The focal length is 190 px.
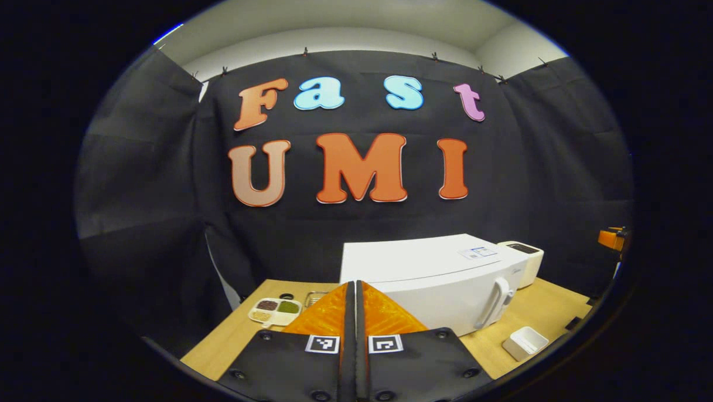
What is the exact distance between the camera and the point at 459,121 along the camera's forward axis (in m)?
0.779

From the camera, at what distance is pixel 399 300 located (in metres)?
0.229

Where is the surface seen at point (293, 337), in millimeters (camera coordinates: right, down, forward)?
(-32, 82, 70)

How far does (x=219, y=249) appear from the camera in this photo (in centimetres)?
77.9

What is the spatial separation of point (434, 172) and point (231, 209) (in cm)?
96.7

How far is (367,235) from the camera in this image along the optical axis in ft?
2.490

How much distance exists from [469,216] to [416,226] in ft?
0.937

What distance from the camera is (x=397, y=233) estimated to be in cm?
76.1

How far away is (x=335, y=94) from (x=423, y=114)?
0.434 meters

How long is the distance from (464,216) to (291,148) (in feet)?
2.817

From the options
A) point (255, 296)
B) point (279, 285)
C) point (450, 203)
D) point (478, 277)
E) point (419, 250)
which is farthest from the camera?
point (450, 203)

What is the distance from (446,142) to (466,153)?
12.5cm

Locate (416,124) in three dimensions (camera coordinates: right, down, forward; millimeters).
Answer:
(275, -396, 760)

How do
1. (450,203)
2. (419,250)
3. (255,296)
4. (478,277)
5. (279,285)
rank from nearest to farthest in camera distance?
(478,277), (419,250), (255,296), (279,285), (450,203)

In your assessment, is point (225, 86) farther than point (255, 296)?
Yes

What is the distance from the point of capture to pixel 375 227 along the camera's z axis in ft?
2.487

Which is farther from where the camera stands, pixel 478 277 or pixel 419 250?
pixel 419 250

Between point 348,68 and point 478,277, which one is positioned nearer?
point 478,277

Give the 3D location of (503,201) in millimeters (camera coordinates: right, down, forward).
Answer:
(793, 4, 784)

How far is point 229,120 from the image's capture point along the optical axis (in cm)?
73.0

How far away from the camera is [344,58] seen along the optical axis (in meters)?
0.758

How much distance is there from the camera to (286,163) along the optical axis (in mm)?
741
